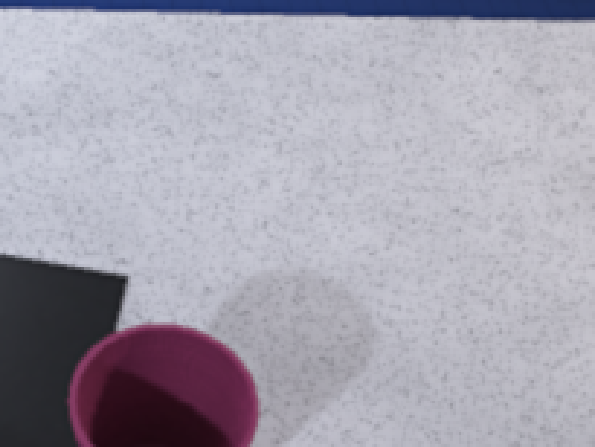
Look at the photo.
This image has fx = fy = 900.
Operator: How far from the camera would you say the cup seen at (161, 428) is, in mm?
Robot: 422
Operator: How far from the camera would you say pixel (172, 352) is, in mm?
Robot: 389
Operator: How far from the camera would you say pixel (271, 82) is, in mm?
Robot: 639
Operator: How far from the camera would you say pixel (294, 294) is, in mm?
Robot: 518
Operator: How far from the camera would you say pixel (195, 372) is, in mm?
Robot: 393
